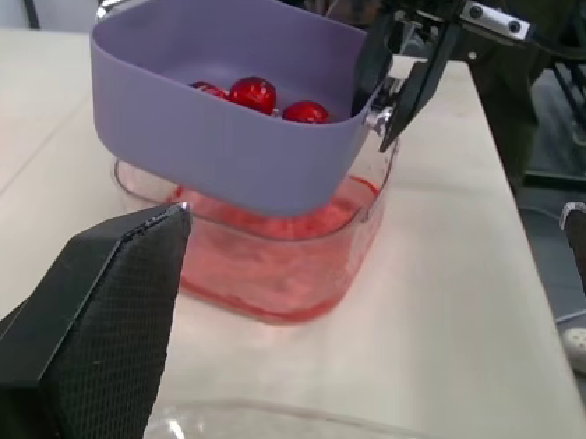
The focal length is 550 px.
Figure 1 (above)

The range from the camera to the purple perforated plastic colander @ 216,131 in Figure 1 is 0.257 m.
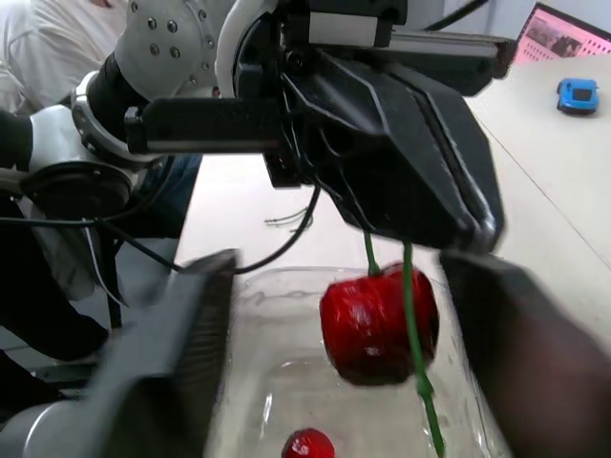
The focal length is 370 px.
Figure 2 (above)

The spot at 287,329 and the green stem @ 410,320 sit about 0.236 m from each other.
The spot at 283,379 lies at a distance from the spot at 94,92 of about 0.230 m.
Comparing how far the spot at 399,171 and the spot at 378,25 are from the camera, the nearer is the spot at 399,171.
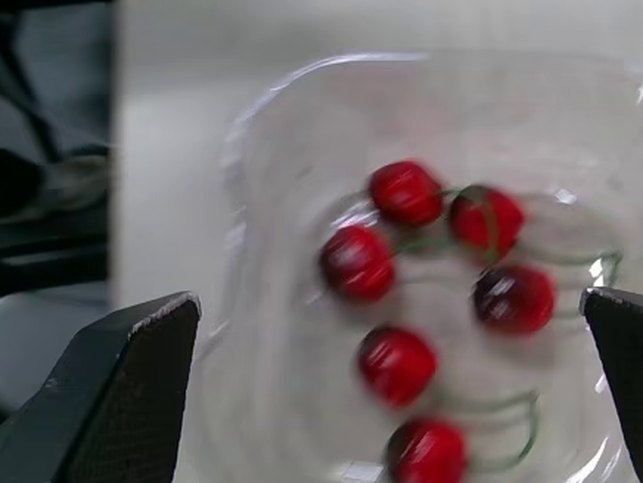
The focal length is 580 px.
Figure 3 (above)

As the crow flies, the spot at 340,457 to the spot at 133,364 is 0.165 m.
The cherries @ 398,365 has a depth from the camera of 0.208 m.
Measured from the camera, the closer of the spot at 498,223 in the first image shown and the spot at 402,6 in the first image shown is the spot at 402,6 in the first image shown.
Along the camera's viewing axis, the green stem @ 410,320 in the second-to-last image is 0.080 m out.
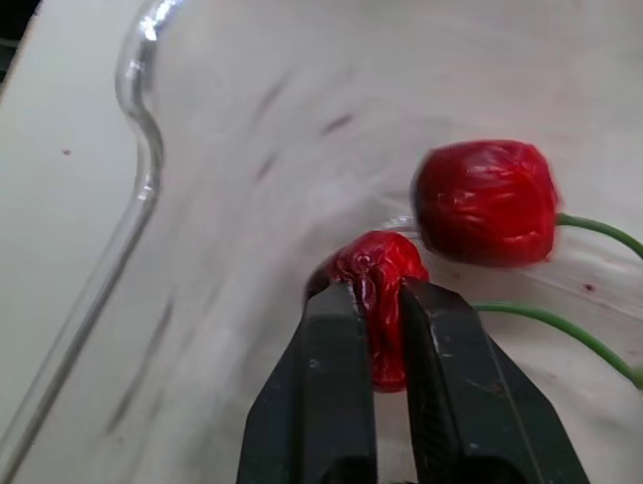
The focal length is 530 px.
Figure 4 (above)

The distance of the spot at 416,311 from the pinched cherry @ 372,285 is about 0.018 m.
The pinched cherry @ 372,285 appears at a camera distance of 0.101 m.
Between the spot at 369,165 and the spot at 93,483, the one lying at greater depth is the spot at 369,165.
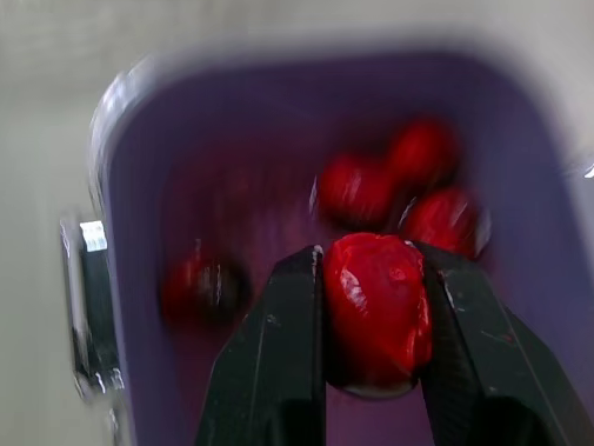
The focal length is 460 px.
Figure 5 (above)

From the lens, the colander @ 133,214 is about 0.147 m away.
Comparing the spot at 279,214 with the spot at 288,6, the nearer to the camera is the spot at 279,214.
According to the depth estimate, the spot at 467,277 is 0.073 m from the camera.
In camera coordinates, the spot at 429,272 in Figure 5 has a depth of 0.077 m.
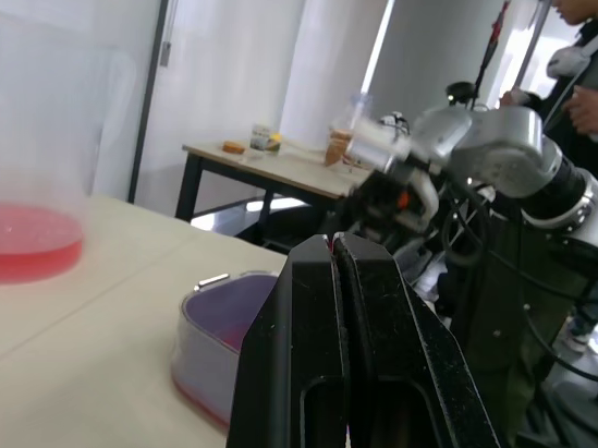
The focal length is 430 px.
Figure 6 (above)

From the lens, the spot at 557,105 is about 0.947 m away.
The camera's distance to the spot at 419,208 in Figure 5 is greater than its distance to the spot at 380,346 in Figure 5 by 0.108 m.
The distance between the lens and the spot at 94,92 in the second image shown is 0.230 m.
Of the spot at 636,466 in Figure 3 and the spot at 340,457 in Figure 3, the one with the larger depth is the spot at 340,457 in Figure 3.
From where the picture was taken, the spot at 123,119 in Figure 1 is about 0.278 m away.
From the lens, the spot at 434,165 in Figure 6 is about 0.312 m away.
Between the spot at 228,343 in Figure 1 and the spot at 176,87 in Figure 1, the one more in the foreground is the spot at 176,87 in Figure 1.
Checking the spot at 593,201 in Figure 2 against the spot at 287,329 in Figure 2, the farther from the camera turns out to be the spot at 593,201 in Figure 2.
